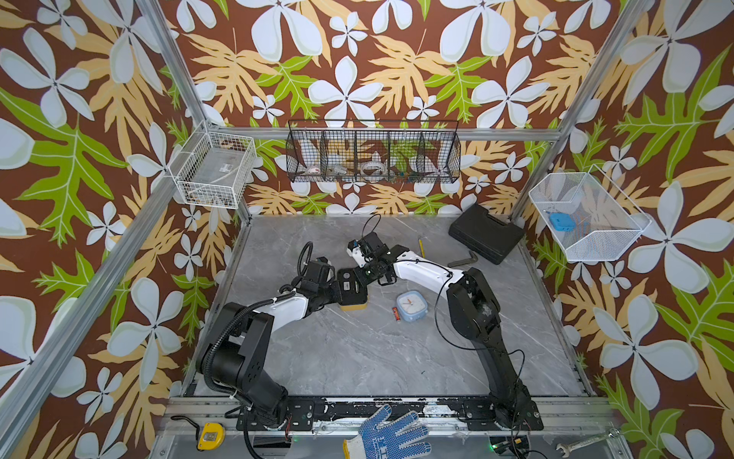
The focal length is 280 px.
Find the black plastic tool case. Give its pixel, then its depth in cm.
(494, 238), 110.4 cm
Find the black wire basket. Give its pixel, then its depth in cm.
(359, 149), 98.4 cm
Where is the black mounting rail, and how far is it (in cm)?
(442, 413), 76.9 cm
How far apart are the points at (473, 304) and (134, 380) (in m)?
0.80
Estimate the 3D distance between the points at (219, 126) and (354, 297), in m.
0.73
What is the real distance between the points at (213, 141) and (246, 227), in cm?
40.7
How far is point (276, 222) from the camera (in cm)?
122.4
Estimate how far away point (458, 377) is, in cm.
82.1
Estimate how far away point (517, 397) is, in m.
0.65
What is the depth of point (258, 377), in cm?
49.7
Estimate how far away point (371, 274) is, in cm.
85.1
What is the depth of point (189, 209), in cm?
87.0
